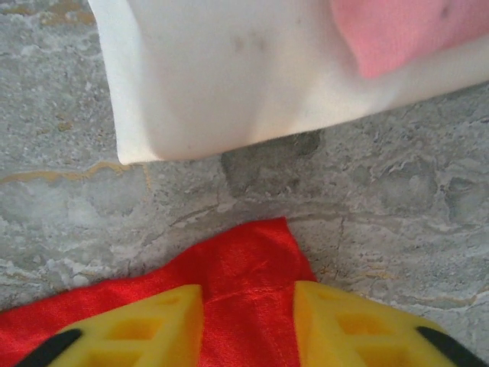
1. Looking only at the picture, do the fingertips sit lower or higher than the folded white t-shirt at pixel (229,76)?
lower
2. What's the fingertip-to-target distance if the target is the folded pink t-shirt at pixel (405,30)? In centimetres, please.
7.9
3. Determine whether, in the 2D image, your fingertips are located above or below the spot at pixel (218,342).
above
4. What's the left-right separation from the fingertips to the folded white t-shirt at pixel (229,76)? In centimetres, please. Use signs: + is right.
-0.4
